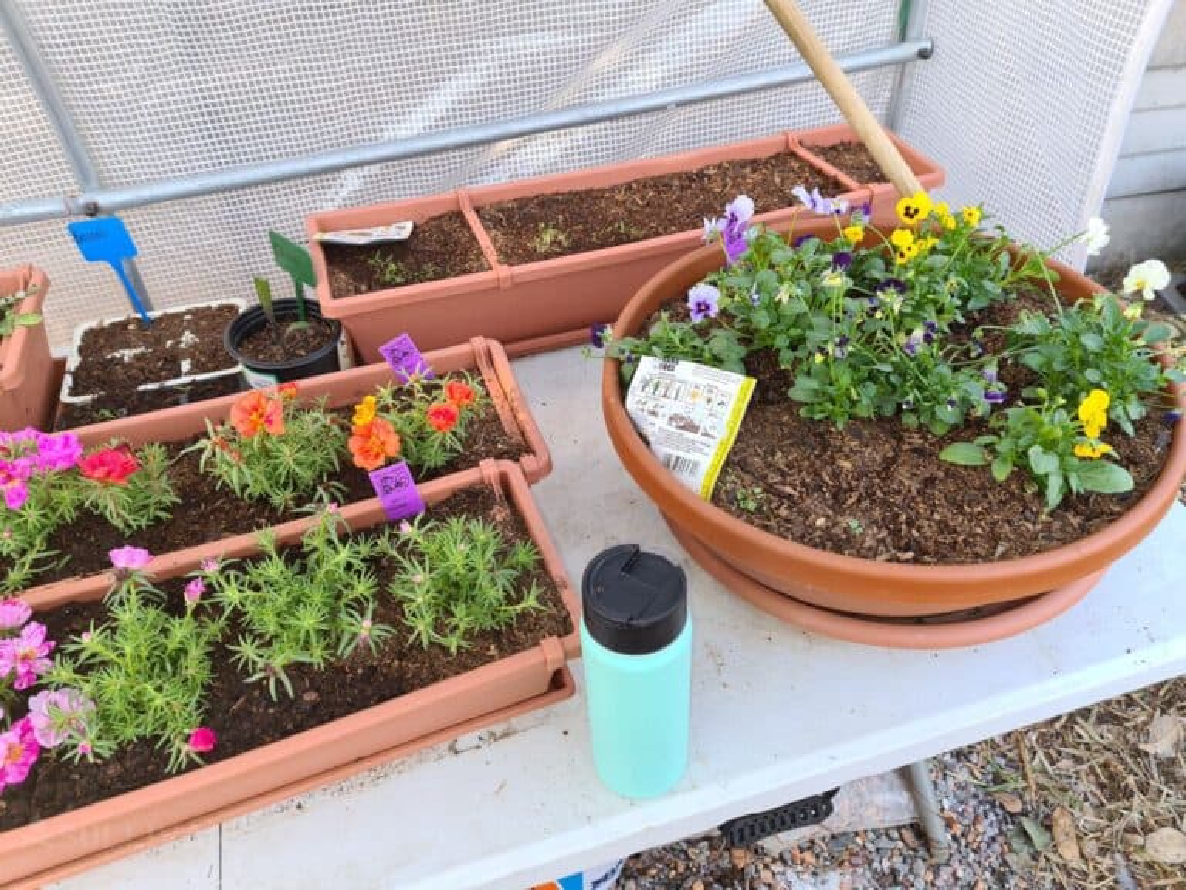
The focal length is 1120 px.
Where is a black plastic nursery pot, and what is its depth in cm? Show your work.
Pixel: (289, 365)
Edges: (223, 342), (348, 353)
Size in pixels = √((348 − 223)² + (353 − 342)²) = 125 px
Actual size ≈ 12.7 cm
Depth = focal length × actual size ÷ size in pixels = 1120 × 12.7 ÷ 125 = 113.8 cm
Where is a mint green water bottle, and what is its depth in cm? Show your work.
Pixel: (637, 668)
Edges: (630, 544), (643, 794)
Size in pixels = √((643 − 630)² + (794 − 544)²) = 250 px
Actual size ≈ 17.0 cm
Depth = focal length × actual size ÷ size in pixels = 1120 × 17.0 ÷ 250 = 76.2 cm
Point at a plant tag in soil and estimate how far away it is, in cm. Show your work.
Pixel: (689, 416)
Edges: (660, 359), (715, 484)
Size in pixels = √((715 − 660)² + (484 − 359)²) = 137 px
Actual size ≈ 11.5 cm
Depth = focal length × actual size ÷ size in pixels = 1120 × 11.5 ÷ 137 = 94.0 cm
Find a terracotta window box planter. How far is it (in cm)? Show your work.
Pixel: (561, 278)
Edges: (329, 315), (931, 163)
Size in pixels = √((931 − 329)² + (315 − 163)²) = 621 px
Actual size ≈ 67.5 cm
Depth = focal length × actual size ÷ size in pixels = 1120 × 67.5 ÷ 621 = 121.7 cm
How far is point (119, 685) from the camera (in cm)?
83.9
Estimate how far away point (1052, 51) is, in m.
1.242
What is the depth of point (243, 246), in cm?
137.2
